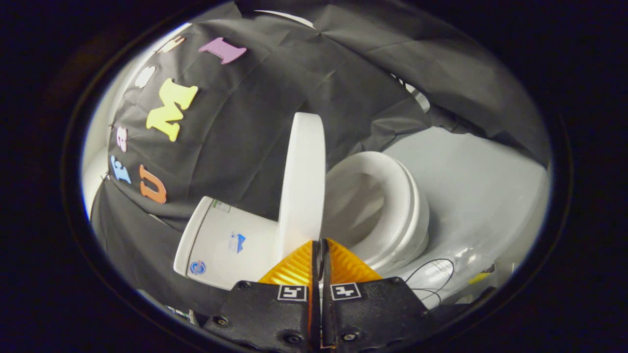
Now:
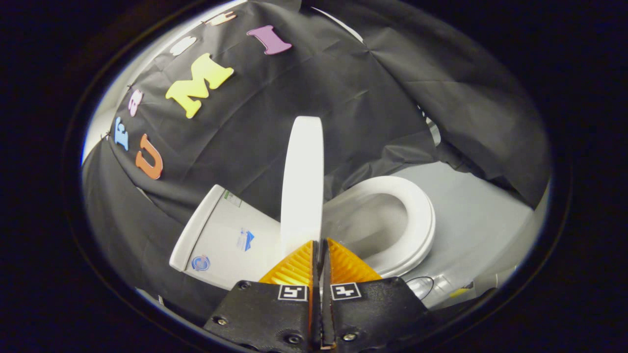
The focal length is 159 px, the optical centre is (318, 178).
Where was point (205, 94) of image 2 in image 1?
[180, 116]
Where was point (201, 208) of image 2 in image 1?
[192, 219]
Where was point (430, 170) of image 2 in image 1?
[425, 137]
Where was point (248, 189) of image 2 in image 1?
[247, 193]
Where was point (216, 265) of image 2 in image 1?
[211, 268]
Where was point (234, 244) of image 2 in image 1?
[226, 248]
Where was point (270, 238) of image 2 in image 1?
[264, 238]
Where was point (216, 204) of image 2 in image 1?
[205, 214]
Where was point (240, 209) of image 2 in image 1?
[229, 215]
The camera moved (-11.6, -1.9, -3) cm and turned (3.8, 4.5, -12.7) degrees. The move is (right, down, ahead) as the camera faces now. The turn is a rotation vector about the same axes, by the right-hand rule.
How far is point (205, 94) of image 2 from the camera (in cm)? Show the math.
In image 1: (180, 116)
Lens distortion: too large to triangulate
Depth by eye ≈ 57.4 cm
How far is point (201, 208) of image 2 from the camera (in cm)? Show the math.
In image 1: (192, 219)
Lens distortion: too large to triangulate
Depth by eye ≈ 34.4 cm
